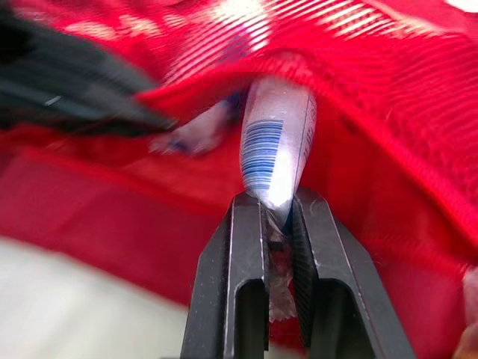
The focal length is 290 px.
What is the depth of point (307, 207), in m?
0.076
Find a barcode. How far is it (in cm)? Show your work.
Location: (263, 134)
Opposite edges: (251, 189), (266, 120)
Apparent span = √((266 − 251)² + (189 − 120)²) = 71 px
Actual span ≈ 2.1 cm
Distance = focal length × actual span / apparent span = 290 × 2.1 / 71 = 8.6 cm
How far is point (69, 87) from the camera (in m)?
0.098
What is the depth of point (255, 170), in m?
0.082
